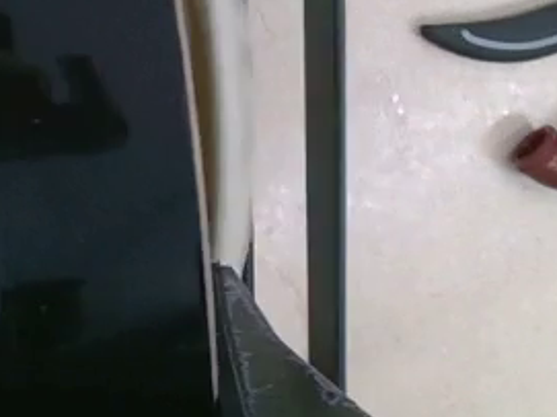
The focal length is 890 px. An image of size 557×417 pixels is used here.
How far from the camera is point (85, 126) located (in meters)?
0.08

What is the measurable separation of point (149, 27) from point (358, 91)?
24.8cm

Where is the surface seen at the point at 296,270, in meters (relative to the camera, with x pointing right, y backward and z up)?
(0.006, -0.334, -0.022)

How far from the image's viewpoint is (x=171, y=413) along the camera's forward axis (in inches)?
3.29

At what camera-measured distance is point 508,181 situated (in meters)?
0.35

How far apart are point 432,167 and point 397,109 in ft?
0.09

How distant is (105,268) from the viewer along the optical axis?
79 mm

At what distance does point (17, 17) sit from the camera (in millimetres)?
72

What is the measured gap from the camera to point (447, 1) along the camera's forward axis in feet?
1.05

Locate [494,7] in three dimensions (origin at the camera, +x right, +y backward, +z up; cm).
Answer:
(7.8, -32.6, 7.3)

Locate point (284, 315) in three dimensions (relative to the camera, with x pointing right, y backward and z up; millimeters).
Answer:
(1, -338, -39)

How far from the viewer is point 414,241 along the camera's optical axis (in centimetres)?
34.5

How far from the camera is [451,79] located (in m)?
0.33

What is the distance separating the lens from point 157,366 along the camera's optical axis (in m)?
0.08

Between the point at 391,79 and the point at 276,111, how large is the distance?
4.4 centimetres
